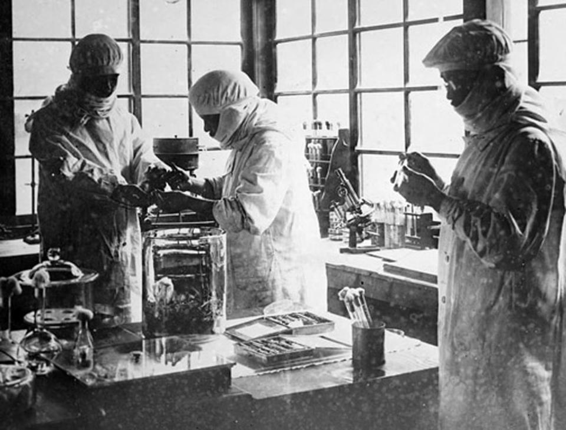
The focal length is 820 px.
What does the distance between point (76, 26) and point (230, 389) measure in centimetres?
308

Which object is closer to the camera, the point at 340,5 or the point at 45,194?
the point at 45,194

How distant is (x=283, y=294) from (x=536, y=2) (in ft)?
4.85

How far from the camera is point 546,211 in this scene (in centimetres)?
192

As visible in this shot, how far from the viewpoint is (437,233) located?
379 cm

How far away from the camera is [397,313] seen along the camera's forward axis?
340 cm

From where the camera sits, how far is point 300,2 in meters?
4.70

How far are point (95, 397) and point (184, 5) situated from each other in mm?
3545

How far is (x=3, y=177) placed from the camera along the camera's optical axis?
169 inches

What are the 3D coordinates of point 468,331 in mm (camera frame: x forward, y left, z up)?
(2133, -482, -304)

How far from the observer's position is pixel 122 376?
5.40ft

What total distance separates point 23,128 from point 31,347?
280cm

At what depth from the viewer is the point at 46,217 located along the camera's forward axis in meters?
3.10

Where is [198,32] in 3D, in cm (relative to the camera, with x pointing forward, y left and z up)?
(482, 50, 108)

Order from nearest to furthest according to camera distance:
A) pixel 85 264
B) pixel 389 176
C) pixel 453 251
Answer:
pixel 453 251
pixel 85 264
pixel 389 176

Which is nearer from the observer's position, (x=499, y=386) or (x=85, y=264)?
(x=499, y=386)

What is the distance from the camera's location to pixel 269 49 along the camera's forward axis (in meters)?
5.00

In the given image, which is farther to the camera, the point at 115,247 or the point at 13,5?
the point at 13,5

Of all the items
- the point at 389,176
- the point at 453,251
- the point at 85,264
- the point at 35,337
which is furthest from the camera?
the point at 389,176

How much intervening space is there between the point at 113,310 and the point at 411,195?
1.45 meters

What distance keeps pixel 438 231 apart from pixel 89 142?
1.65m

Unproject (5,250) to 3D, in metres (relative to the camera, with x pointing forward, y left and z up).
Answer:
(3.86, 1.31, -0.16)

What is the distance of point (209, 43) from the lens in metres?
4.87
